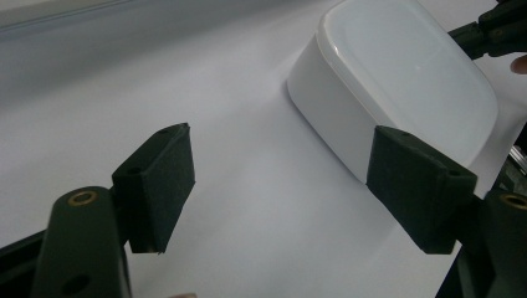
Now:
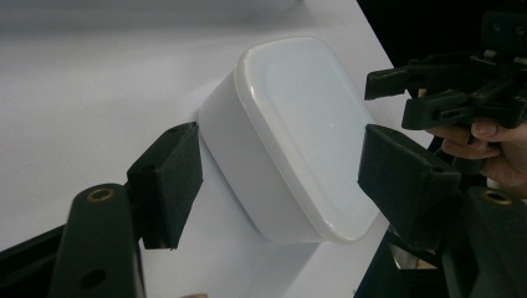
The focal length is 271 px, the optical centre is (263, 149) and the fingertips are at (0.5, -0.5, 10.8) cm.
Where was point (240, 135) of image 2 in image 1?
[329, 92]
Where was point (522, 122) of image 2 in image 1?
out of view
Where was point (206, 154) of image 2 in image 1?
[297, 115]
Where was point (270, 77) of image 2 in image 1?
[350, 34]
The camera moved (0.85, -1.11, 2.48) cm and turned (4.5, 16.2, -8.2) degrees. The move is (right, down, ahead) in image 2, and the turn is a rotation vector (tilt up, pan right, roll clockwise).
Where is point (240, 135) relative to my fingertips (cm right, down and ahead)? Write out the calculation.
Match in image 1: (329, 92)
Lens distortion: small
Corrected for the turn = (329, 92) rotated by (-4.5, -16.2, 8.2) degrees = (257, 120)
Parallax in x = 257 − 240 = 17 px
Pixels from centre = 257 − 263 = -6 px
Depth = (focal length × move right − pixels from centre × move ahead) ÷ parallax = (271 × 0.85 − (-6) × 2.48) ÷ 17 = (230.35 − (-14.88)) ÷ 17 = 245.23 ÷ 17 = 14.4 cm
Right of the camera = (x − centre x) × depth ÷ focal length = (240 − 263) × 14.4 ÷ 271 = -1.2 cm
Down from the camera = (y − centre y) × depth ÷ focal length = (135 − 149) × 14.4 ÷ 271 = -0.7 cm
Offset = (right, down, depth) − fingertips = (-1.2, -0.7, 14.4) − (0.5, -0.5, 10.8) = (-1.7, -0.2, 3.6) cm
Between the fingers? no
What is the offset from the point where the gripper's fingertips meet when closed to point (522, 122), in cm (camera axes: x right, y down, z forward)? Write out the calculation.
Match in image 1: out of view, so can't triangulate
Estimated depth ≈ 18.9 cm
Right of the camera ≈ 18.3 cm
Down from the camera ≈ -1.9 cm
Offset = (right, down, depth) − fingertips = (18.3, -1.9, 18.9) − (0.5, -0.5, 10.8) = (17.8, -1.4, 8.1) cm
Between the fingers? no
